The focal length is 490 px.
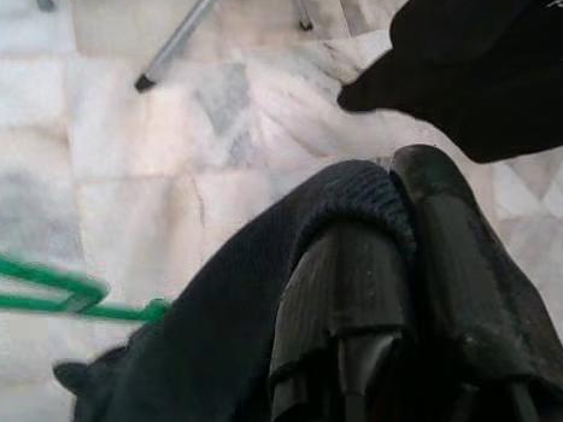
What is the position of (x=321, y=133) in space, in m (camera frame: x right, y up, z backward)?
(0.087, 0.167, -1.053)

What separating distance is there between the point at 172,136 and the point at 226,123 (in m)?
0.11

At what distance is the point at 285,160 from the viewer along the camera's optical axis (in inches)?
39.19

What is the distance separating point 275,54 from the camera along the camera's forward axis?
110.8cm

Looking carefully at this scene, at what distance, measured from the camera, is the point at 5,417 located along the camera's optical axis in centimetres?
70.8

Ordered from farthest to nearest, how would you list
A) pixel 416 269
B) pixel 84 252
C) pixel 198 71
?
pixel 198 71 > pixel 84 252 > pixel 416 269

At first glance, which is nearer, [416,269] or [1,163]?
[416,269]

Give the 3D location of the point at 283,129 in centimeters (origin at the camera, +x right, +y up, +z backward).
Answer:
(0.7, 17.0, -102.7)

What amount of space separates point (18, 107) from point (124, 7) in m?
0.31

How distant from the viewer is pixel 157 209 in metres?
0.88

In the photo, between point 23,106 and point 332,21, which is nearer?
point 23,106

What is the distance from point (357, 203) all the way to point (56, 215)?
33.48 inches

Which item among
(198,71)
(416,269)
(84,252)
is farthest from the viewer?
(198,71)

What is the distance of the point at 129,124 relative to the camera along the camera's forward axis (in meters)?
0.93

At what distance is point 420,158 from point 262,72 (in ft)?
3.39

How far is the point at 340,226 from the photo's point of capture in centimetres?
6.7

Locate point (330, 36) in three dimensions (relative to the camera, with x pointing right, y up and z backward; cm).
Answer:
(12.2, 42.7, -119.1)

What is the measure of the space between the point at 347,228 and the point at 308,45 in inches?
45.62

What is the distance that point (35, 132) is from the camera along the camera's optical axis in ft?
2.88

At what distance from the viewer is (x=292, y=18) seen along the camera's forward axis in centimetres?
117.4

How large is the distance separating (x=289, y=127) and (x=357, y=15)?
0.44 m

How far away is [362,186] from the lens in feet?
0.24

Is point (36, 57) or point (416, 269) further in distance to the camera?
point (36, 57)
